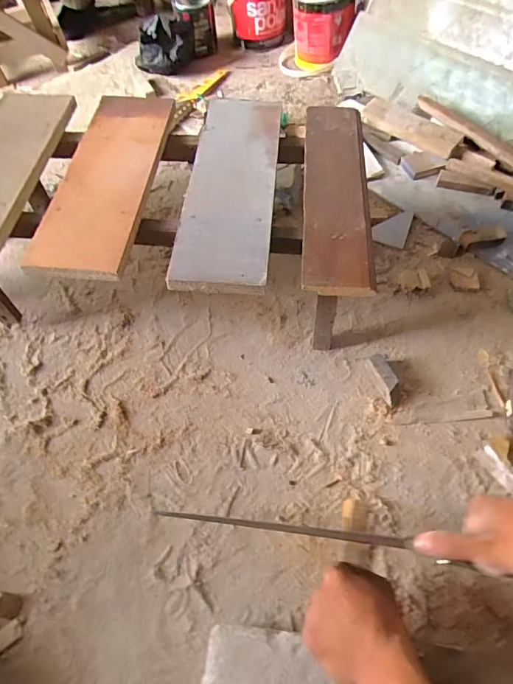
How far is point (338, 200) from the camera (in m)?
0.554
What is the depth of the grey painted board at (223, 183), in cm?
55.6
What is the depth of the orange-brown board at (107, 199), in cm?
56.7
